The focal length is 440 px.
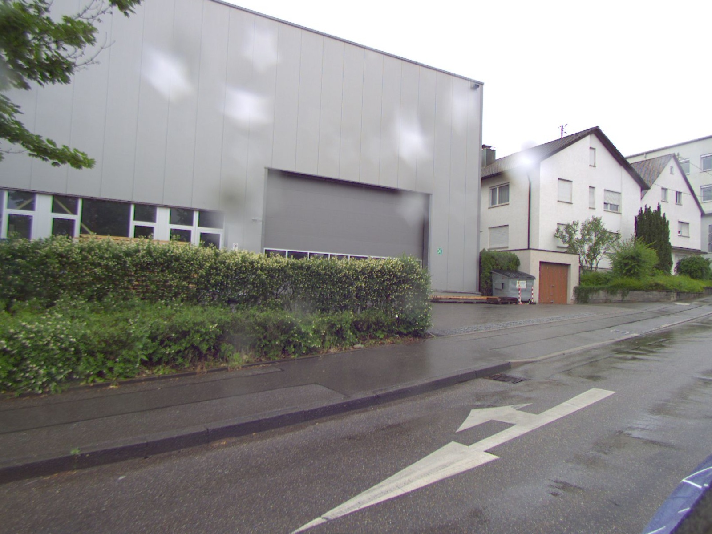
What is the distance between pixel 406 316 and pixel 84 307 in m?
5.60

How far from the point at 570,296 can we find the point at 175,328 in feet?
76.2

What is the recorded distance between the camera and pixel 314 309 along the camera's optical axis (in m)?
8.28

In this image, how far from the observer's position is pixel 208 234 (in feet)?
61.6

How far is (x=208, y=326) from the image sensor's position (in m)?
6.05

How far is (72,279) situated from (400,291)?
575 centimetres

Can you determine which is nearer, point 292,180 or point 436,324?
point 436,324

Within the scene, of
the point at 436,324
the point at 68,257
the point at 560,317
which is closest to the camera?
the point at 68,257

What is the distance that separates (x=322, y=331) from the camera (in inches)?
291

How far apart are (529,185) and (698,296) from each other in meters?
10.4

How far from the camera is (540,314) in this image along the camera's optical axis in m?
14.4

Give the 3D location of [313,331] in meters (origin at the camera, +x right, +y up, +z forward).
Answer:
(-0.71, -1.02, 7.28)

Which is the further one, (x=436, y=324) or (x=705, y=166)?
(x=705, y=166)

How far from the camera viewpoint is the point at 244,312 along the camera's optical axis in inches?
272

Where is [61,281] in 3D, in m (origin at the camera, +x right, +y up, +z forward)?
(-4.48, -0.21, 6.57)

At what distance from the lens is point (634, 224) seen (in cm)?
3121

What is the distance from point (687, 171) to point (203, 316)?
61119 mm

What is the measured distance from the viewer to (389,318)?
857cm

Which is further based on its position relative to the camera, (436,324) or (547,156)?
(547,156)

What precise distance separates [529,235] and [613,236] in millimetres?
4442

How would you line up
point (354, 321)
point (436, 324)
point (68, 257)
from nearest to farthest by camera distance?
point (68, 257)
point (354, 321)
point (436, 324)

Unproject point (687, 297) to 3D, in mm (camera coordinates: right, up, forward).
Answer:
(16435, -1436, 22491)

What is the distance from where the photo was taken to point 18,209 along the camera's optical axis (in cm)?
1660
